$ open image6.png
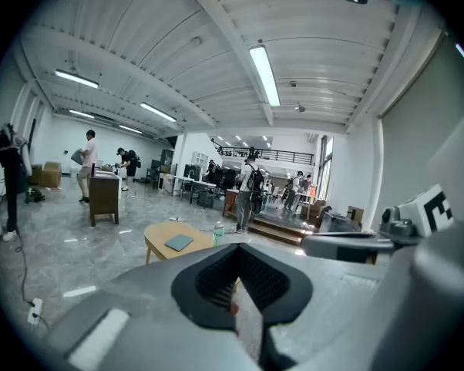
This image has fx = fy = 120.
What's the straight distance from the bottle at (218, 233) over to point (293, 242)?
roughly 1.88 m

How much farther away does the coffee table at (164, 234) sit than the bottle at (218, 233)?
roughly 0.12 m

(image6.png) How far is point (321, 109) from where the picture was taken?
roughly 1.73 m

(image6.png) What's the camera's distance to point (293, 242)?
roughly 1.94 m

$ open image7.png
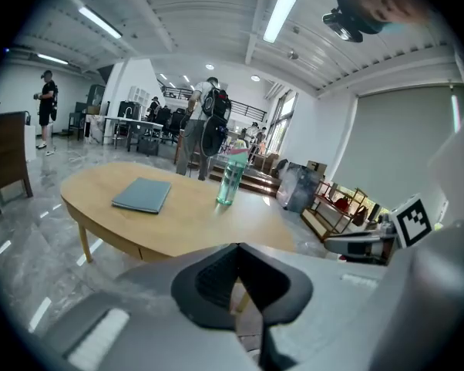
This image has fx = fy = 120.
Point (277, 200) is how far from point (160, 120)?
roughly 3.62 m

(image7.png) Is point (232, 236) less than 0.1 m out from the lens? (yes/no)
no

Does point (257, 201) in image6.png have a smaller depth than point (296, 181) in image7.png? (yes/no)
no

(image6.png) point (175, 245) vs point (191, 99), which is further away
point (191, 99)

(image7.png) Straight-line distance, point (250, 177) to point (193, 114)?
roughly 1.65 m

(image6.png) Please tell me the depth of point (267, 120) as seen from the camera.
roughly 2.76 m

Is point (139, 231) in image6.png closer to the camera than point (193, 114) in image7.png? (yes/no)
no

